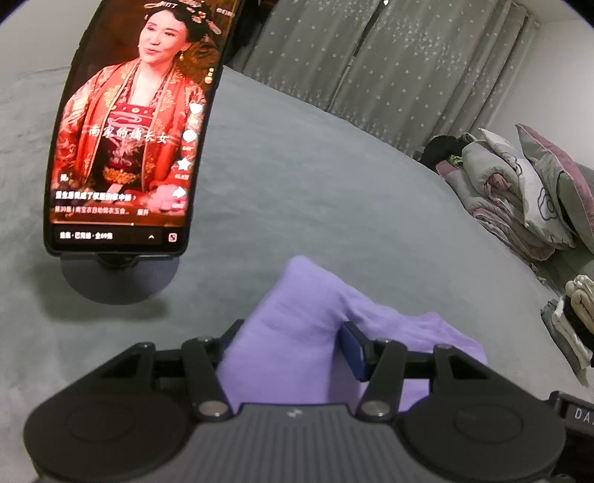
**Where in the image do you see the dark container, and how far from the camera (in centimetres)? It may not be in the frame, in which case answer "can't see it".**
can't see it

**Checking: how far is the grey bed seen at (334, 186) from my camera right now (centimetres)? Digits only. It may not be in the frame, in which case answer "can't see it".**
39.6

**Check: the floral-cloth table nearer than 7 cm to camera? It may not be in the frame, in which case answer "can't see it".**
can't see it

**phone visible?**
yes

